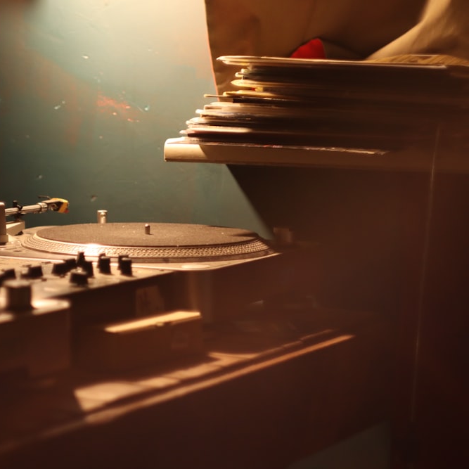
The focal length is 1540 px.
Which is further off, the turntable platter at pixel <149, 242> or point <9, 14>?
=> Point <9, 14>.
Which is at less depth: point <120, 399> or point <192, 254>?
=> Point <120, 399>.
Point <344, 235>: less than 100 cm from camera? Write 1 for yes and 0 for no.
=> 0
Tell me how far it is between the turntable platter at pixel <149, 242> and point <9, 14>.
=> 75 cm.
